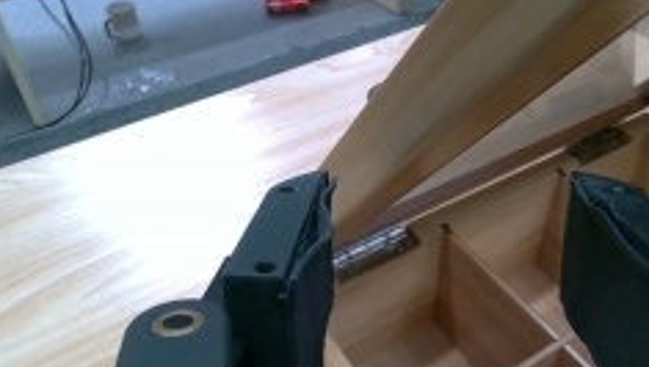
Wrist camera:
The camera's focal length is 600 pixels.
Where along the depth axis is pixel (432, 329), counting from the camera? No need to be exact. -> approximately 29 centimeters
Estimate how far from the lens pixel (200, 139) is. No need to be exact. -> approximately 44 centimeters
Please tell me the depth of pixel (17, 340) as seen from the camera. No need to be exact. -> approximately 31 centimeters
